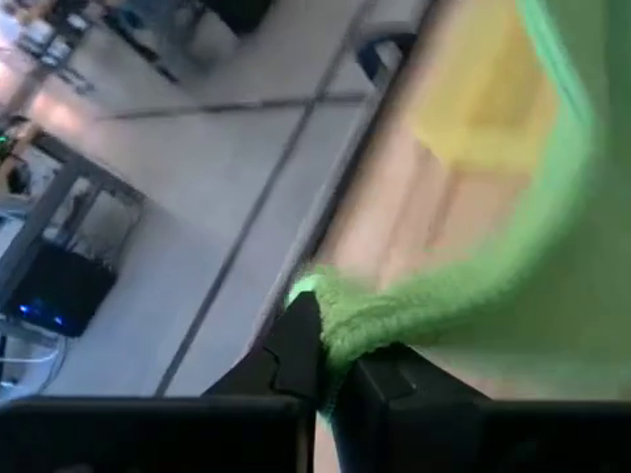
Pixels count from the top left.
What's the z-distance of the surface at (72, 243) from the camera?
around 2.92 m
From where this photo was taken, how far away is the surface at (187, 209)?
around 2.66 m
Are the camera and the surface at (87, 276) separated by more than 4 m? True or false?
false
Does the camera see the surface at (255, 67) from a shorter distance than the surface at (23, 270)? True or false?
false
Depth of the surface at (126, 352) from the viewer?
around 2.28 m
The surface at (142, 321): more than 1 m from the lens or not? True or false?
true
